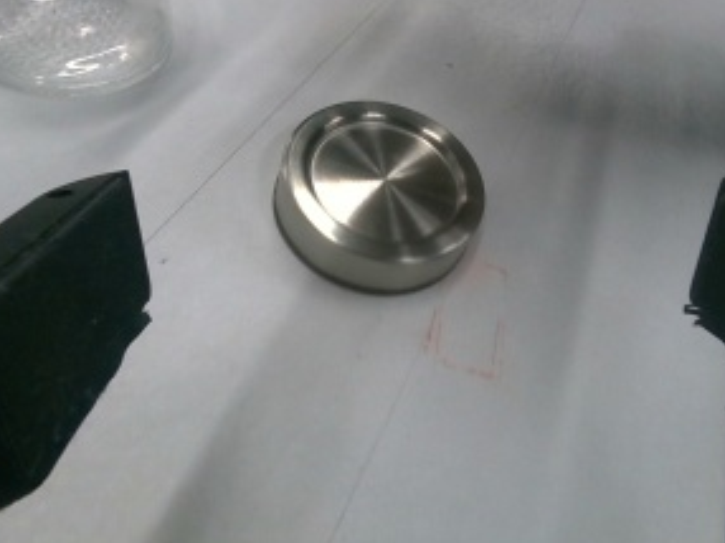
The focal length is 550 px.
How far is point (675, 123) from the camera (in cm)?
29.0
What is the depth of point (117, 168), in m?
0.186
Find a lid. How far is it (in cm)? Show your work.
Location: (378, 194)
Edges: (282, 165), (477, 230)
Apparent size = √((477 − 282)² + (230 − 165)²) = 206 px
Real size ≈ 6.9 cm
Depth = focal length × real size ÷ apparent size = 550 × 6.9 ÷ 206 = 18.4 cm
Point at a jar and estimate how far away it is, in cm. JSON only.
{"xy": [57, 16], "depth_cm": 20.5}
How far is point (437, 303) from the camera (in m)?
0.188
